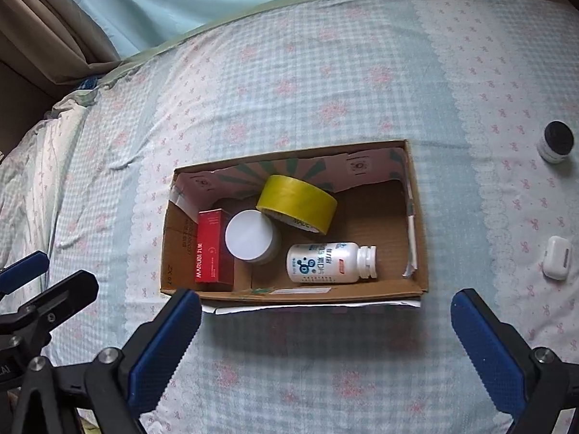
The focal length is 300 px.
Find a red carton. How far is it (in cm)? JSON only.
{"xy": [211, 247], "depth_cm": 38.8}
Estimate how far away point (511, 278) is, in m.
0.324
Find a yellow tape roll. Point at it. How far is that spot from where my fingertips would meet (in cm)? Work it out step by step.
Where the fingertips would meet: pixel (326, 290), depth ≈ 12.9 cm
Yellow tape roll: pixel (297, 200), depth ≈ 33.1 cm
Ahead = object depth - fingertip depth = 33.1 - 12.9 = 20.2 cm
Right of the fingertips ≈ -3.1 cm
Down from the fingertips ≈ -4.6 cm
Straight-line distance = sqrt(ahead^2 + right^2 + down^2) = sqrt(20.2^2 + (-3.1)^2 + (-4.6)^2) = 20.9 cm
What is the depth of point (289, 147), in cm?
45.6
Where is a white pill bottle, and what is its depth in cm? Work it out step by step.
Location: (331, 262)
Edge pixels: (286, 265), (376, 262)
Span in the image = sqrt((376 - 286)^2 + (265 - 262)^2) = 90 px
Real span ≈ 10.7 cm
Distance from the camera = focal length * real span / span in the image = 300 * 10.7 / 90 = 35.7 cm
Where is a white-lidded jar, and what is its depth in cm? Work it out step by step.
Location: (250, 236)
Edge pixels: (252, 210), (252, 263)
Span in the image = 263 - 210 = 53 px
Real span ≈ 7.1 cm
Distance from the camera = focal length * real span / span in the image = 300 * 7.1 / 53 = 40.2 cm
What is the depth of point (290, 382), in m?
0.343
